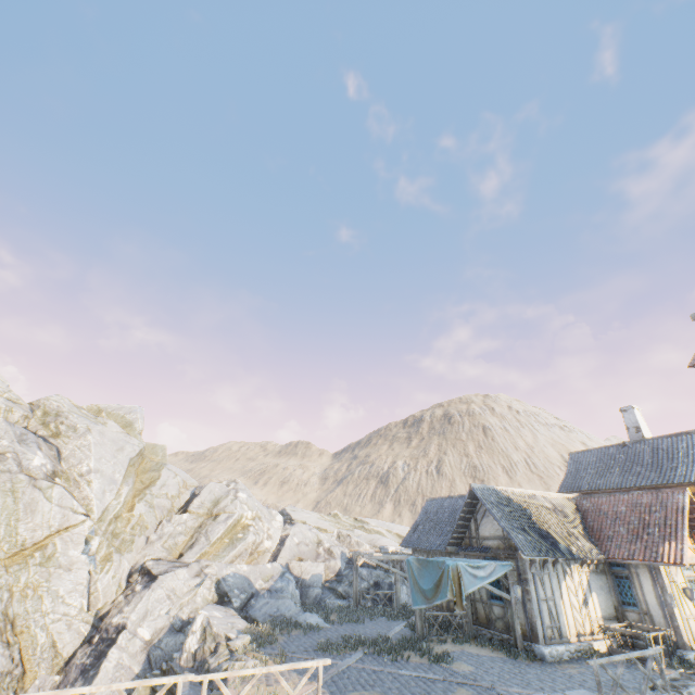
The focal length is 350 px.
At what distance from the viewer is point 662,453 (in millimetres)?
20750

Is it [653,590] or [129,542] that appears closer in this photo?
[653,590]

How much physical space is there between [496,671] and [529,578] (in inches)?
157

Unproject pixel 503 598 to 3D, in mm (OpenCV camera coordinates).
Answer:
(6902, 11134, 15391)

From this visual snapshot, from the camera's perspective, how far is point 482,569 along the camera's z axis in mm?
14320

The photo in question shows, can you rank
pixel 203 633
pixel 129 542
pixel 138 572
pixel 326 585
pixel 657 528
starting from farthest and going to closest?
pixel 326 585, pixel 129 542, pixel 138 572, pixel 657 528, pixel 203 633

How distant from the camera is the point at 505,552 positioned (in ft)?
52.6

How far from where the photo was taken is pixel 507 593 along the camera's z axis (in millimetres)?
14656

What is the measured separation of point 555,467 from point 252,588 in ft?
268

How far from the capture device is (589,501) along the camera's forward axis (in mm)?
19531

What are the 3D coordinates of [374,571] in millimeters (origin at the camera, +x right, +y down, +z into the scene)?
(1877, 15820, 24516)

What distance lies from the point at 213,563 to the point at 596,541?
67.3 ft

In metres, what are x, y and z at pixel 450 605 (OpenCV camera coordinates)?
(5.47, 13.74, 18.52)

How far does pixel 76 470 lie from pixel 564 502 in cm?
2838

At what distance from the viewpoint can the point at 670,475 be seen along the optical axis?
1934cm

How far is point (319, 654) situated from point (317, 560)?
13.1 metres

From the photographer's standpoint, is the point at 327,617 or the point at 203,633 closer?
the point at 203,633

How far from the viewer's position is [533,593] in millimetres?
14398

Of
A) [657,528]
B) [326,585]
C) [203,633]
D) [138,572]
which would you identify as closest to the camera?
[203,633]

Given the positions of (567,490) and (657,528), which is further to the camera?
(567,490)

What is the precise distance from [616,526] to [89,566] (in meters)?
26.6

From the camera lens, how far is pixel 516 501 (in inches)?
709

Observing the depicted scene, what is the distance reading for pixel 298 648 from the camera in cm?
1347
